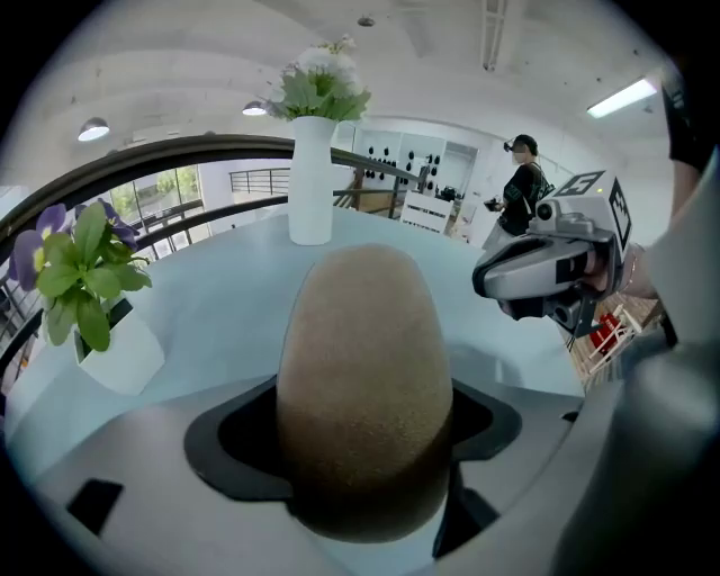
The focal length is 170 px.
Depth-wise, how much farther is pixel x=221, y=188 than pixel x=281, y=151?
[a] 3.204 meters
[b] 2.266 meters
[a]

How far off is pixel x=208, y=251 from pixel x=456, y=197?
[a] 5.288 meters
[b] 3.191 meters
[a]

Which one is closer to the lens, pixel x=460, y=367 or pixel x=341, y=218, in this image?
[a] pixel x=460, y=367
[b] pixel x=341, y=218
[a]

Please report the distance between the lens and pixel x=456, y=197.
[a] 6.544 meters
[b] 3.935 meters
[b]

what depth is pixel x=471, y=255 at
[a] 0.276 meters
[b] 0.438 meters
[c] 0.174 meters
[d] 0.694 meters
[b]

